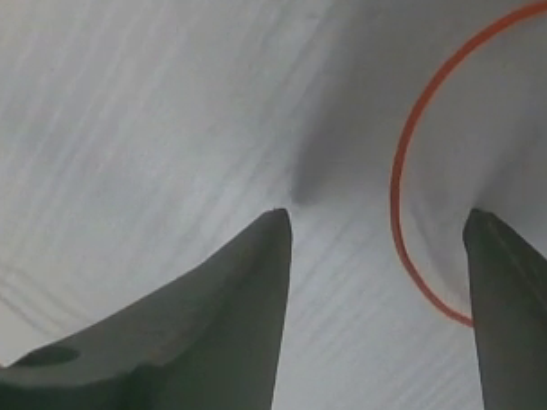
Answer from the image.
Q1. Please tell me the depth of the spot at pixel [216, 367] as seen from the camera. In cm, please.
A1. 9.0 cm

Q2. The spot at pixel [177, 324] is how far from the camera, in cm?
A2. 9.0 cm

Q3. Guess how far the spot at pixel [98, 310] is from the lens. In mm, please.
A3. 201 mm

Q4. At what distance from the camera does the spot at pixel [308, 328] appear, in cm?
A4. 18.5 cm

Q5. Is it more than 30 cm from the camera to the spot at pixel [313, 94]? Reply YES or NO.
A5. NO

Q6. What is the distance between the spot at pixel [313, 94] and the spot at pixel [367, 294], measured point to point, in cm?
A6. 5.4 cm

